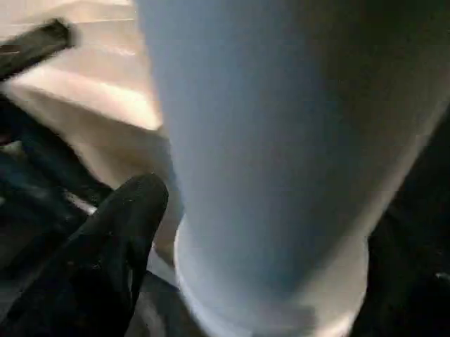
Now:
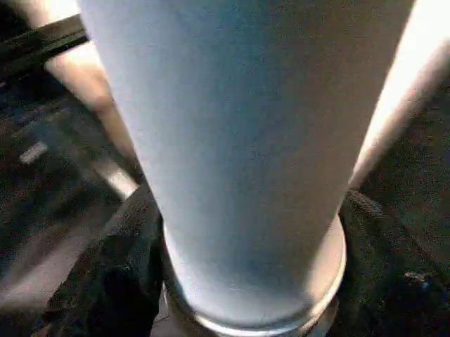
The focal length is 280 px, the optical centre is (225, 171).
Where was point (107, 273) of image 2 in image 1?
on the gripper
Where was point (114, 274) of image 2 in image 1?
on the gripper
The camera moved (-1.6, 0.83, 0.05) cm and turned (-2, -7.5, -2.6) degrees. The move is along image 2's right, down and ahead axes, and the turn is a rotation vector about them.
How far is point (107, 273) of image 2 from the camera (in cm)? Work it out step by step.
Same point in image 1: it moves with the camera, so can't triangulate
Depth by eye ≈ 6.1 cm
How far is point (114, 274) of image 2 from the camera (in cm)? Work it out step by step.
Same point in image 1: it moves with the camera, so can't triangulate
Depth by eye ≈ 6.2 cm
